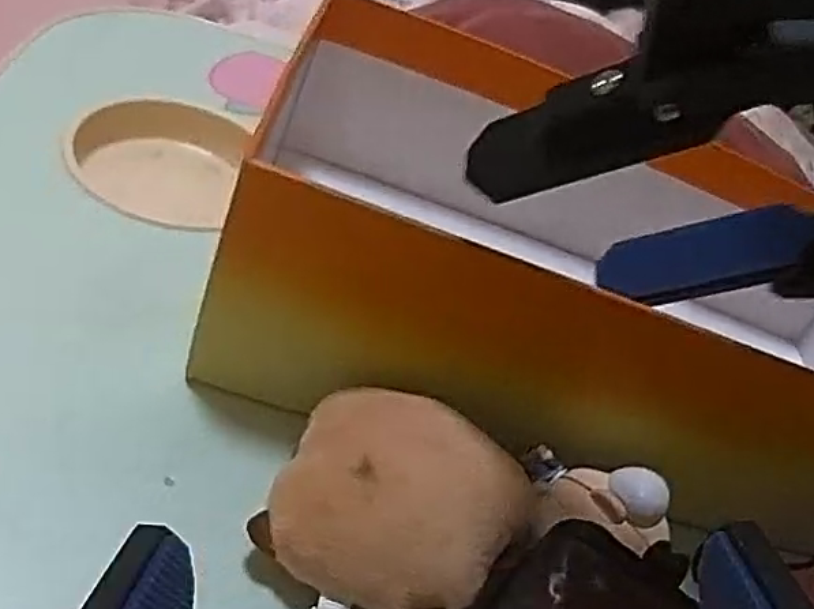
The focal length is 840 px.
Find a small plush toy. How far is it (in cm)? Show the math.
Location: (396, 504)
Edge pixels: (299, 445), (482, 585)
Span in the image = sqrt((482 - 299)^2 + (585 - 445)^2) = 230 px
True span: about 4.9 cm
Depth = focal length * true span / span in the image = 840 * 4.9 / 230 = 17.9 cm
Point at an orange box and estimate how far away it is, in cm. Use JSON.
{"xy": [366, 264], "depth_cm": 17.9}
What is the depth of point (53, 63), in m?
0.291
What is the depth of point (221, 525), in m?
0.181
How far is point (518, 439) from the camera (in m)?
0.208
